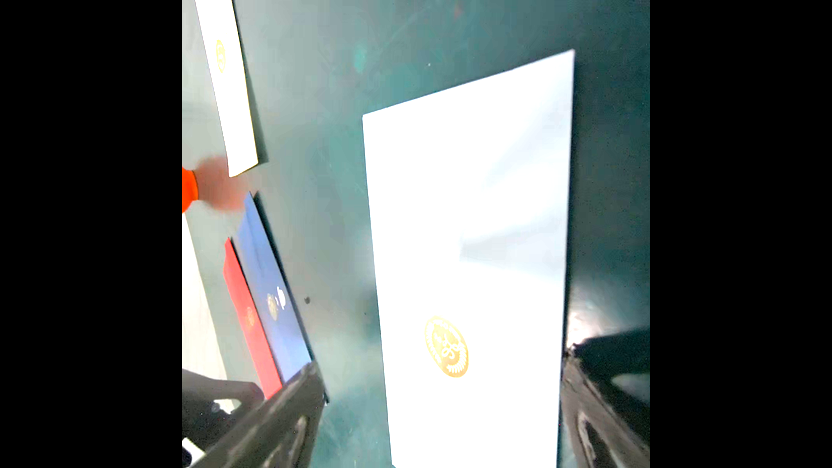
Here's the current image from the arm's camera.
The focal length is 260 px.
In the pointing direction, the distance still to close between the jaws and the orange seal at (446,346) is 3.3 centimetres.
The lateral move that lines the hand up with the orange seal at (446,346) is 0.4 centimetres to the right.
